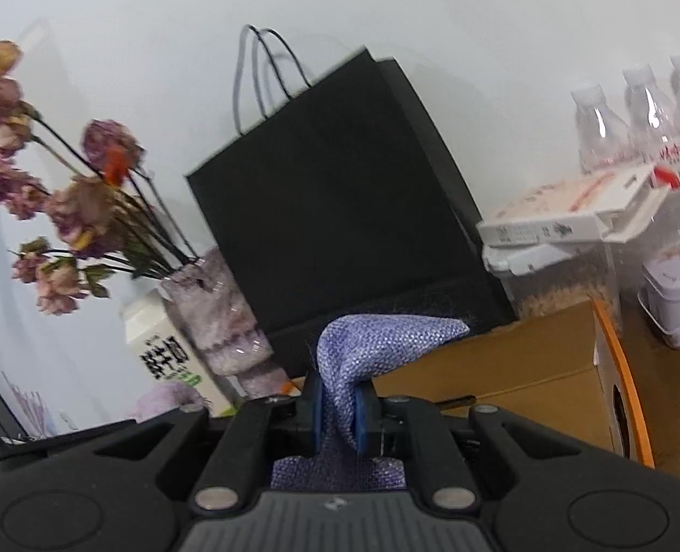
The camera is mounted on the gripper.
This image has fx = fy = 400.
<question>distance camera point 292,185</question>
<answer>0.354 m</answer>
<question>Estimate depth: point 405,301.</question>
<answer>0.355 m</answer>
<question>What's the range from the camera to point 197,115?</question>
<answer>0.483 m</answer>
<question>Who is nearer to the camera, point 88,424 or point 364,24?</question>
<answer>Point 364,24</answer>
<question>Which one is more distant from the lens: point 637,126 or point 461,436?</question>
<answer>Point 637,126</answer>
<question>Using depth, how far is point 364,24 from point 197,115?</question>
<answer>0.250 m</answer>
<question>Please compute the straight-line distance between point 637,126 and point 88,424.</question>
<answer>1.587 m</answer>
